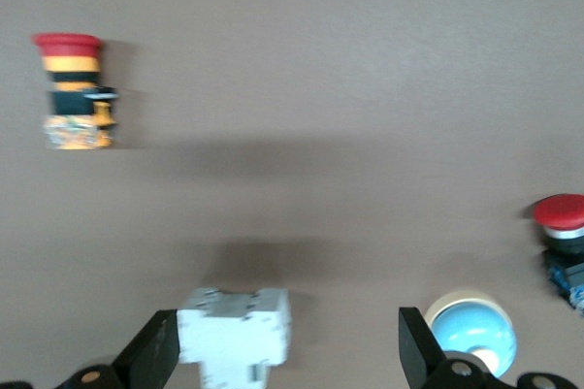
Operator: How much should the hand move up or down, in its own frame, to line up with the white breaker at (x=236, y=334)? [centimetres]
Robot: Down 6.4 centimetres.
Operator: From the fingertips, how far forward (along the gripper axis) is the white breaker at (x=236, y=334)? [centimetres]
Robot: 9.9 centimetres.
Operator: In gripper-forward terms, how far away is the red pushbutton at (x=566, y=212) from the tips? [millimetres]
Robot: 84 millimetres.
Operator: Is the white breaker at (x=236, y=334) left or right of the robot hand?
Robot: Left.
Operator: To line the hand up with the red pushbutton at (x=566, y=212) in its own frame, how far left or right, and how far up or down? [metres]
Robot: Right 0.180 metres; up 0.027 metres.
